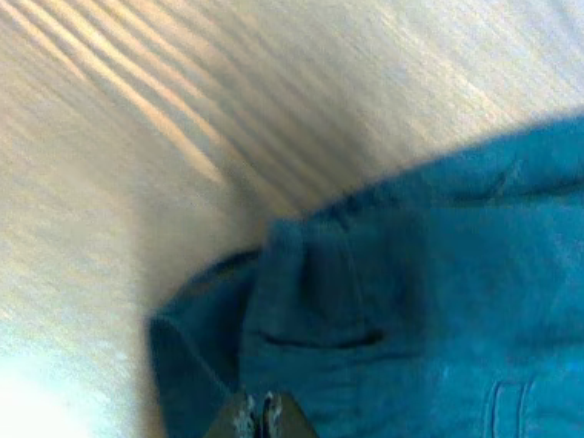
Input: Estimate the distance between the camera and pixel x=375, y=305.
A) 21.9cm
B) 12.1cm
Output: A
Input: Give me the direct distance from pixel x=355, y=226 to pixel x=375, y=305.
A) 2.1cm
B) 3.6cm
Output: B
Input: how far away is pixel x=219, y=122 from pixel x=197, y=371
A) 16.8cm
B) 10.9cm
C) 7.1cm
D) 25.8cm
Output: B
Input: does pixel x=355, y=226 sit closer to the lens than pixel x=80, y=424 does
A) Yes
B) No
Output: B
Input: Could you estimate how far pixel x=219, y=122 is from the camera?
A) 11.7cm
B) 22.7cm
C) 86.0cm
D) 44.2cm
Output: B
Input: What depth does the camera see pixel x=31, y=77 at?
A) 20.4cm
B) 40.4cm
Output: A
Input: how far away is pixel x=197, y=371 from the camera in this shot
A) 19.1cm
B) 27.7cm
C) 13.1cm
D) 40.2cm
Output: A
Input: Work out how far pixel x=80, y=424 is from pixel x=31, y=77.
A) 46.7cm
B) 14.1cm
C) 84.9cm
D) 25.7cm
Output: B
